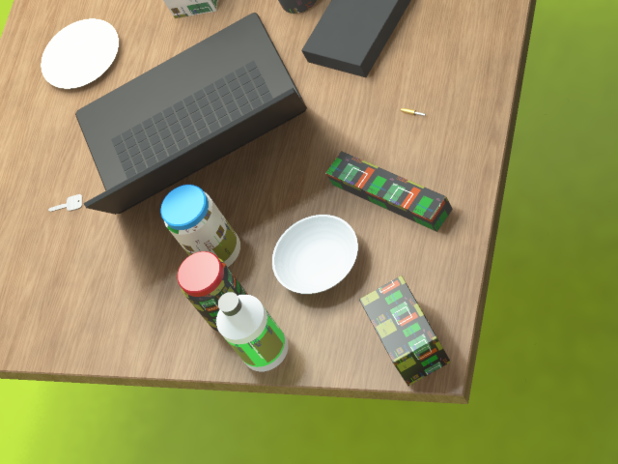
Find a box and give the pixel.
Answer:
[405,331]

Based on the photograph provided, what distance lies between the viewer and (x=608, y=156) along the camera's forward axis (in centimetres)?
313.4

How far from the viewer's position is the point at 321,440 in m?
3.026

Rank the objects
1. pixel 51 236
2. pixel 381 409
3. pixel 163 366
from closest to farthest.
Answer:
pixel 163 366, pixel 51 236, pixel 381 409

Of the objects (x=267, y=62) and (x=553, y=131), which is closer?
(x=267, y=62)

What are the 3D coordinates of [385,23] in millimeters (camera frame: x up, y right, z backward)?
(324, 119, -2511)

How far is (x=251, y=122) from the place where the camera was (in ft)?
7.713

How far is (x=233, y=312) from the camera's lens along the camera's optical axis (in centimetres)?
219.5

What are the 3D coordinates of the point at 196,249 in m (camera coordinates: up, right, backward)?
(-0.026, -0.164, -2.354)

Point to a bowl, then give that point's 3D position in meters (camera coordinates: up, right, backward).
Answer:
[315,254], at (-0.033, 0.009, -2.366)

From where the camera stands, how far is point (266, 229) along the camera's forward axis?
2423 millimetres

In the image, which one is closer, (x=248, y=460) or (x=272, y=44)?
(x=272, y=44)

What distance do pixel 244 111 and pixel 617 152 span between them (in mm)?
919

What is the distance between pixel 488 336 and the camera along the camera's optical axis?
3020mm

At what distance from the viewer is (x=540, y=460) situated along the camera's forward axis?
112.61 inches

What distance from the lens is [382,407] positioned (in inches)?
118.82

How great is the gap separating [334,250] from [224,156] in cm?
27.5

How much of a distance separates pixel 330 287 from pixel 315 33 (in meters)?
0.465

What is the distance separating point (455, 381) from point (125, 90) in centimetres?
80.5
